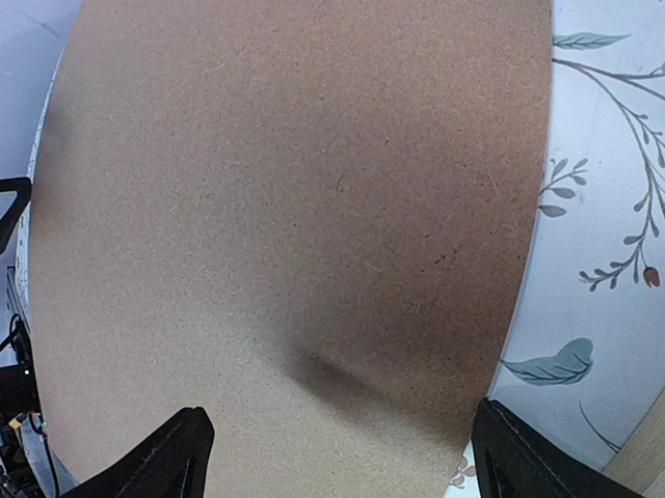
Next target the board at (292, 187): what gripper-frame move gets the fingertips there in cm? Round it. Just the number. Positive means left and down and forward.
Answer:
[2, -5, 6]
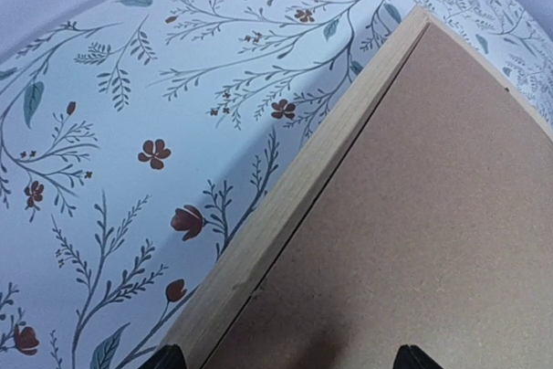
Next target the wood strip at (274, 220): what gripper-frame move gets the fingertips there in cm? Round it. Just the number. Positive means left and down and forward.
Answer:
[1, -3, 5]
